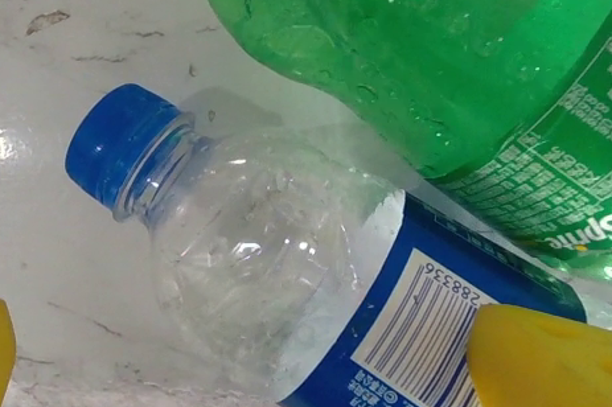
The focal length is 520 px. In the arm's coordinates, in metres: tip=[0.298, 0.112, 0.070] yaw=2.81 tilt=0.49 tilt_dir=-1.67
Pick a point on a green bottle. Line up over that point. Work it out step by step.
Green bottle: pixel (438, 32)
Where the gripper would land: (248, 313)
Offset right in the picture ≈ 0.035 m
Offset up in the picture ≈ 0.053 m
Picture right, in the arm's axes = (cos(yaw), sin(yaw)) = (cos(2.81), sin(2.81)) = (-0.946, 0.326)
Picture up, in the arm's axes = (-sin(yaw), cos(yaw)) = (-0.326, -0.946)
Move = offset right * picture right + offset up * picture up = 0.035 * (-0.946, 0.326) + 0.053 * (-0.326, -0.946) = (-0.050, -0.039) m
Goal = tip + move = (0.298, 0.112) + (-0.050, -0.039) = (0.248, 0.073) m
Length of the move = sqrt((-0.050)^2 + (-0.039)^2) = 0.063 m
Lined up before the move (within 0.02 m)? 0.063 >= 0.02, so no
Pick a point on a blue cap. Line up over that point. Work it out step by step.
Blue cap: pixel (122, 151)
Where the gripper would land: (248, 313)
Offset right in the picture ≈ -0.032 m
Offset up in the picture ≈ 0.032 m
Picture right, in the arm's axes = (cos(yaw), sin(yaw)) = (cos(2.81), sin(2.81)) = (-0.946, 0.326)
Picture up, in the arm's axes = (-sin(yaw), cos(yaw)) = (-0.326, -0.946)
Move = offset right * picture right + offset up * picture up = -0.032 * (-0.946, 0.326) + 0.032 * (-0.326, -0.946) = (0.020, -0.041) m
Goal = tip + move = (0.298, 0.112) + (0.020, -0.041) = (0.318, 0.071) m
Length of the move = sqrt(0.020^2 + (-0.041)^2) = 0.046 m
Lined up before the move (within 0.02 m)? 0.046 >= 0.02, so no
